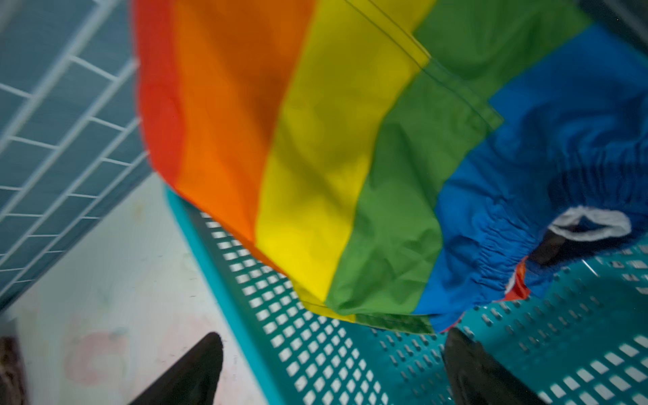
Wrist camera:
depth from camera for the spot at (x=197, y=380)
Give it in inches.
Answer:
2.9
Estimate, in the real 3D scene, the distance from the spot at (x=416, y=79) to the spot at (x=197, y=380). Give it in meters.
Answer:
0.172
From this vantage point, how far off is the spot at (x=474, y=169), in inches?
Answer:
5.7
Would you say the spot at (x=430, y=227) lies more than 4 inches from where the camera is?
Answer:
yes
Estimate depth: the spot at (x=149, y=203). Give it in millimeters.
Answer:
365
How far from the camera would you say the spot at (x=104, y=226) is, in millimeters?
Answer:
399
